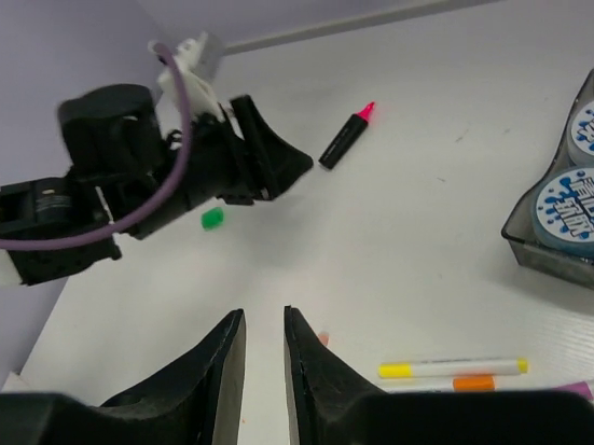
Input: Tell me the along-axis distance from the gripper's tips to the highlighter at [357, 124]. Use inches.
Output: 15.0 in
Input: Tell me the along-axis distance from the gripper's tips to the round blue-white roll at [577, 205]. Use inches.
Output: 5.3 in
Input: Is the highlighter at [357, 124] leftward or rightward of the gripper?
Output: right
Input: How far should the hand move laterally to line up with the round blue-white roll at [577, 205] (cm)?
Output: 21.2 cm right
